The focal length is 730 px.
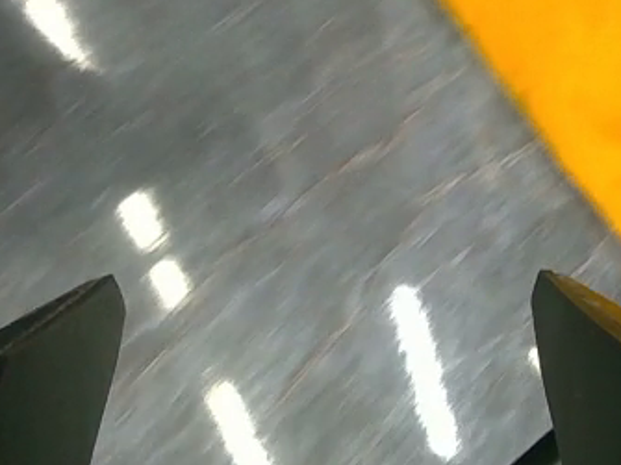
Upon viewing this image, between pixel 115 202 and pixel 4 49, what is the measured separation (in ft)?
0.142

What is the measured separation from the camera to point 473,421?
285 millimetres

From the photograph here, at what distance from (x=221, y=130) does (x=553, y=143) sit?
128mm

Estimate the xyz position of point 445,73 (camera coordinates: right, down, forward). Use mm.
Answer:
(42, -49, 221)

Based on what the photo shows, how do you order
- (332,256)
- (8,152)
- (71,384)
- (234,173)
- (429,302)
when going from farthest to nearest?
(429,302) → (332,256) → (234,173) → (8,152) → (71,384)

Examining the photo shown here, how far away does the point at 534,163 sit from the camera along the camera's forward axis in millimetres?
258

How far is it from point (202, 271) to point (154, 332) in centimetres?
2.0

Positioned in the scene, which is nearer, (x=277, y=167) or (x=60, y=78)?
(x=60, y=78)

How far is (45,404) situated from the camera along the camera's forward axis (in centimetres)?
11.3

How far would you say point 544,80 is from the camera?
0.241 m

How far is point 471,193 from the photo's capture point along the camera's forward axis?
0.801 feet

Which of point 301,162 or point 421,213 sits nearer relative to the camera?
point 301,162

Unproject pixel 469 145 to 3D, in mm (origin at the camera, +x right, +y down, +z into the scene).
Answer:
(52, -29, 236)

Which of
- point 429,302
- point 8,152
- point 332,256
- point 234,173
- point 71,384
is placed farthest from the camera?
point 429,302

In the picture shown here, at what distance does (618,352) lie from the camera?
106mm

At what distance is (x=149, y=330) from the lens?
19.3cm

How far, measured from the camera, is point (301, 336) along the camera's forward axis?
0.729 ft

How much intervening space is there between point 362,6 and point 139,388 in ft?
0.392

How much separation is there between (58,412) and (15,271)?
6.0cm

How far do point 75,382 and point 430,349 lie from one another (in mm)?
156

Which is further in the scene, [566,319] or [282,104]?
[282,104]

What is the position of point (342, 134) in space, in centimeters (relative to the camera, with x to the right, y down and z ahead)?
(0.9, -2.8, 20.6)

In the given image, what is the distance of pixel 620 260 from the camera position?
308mm
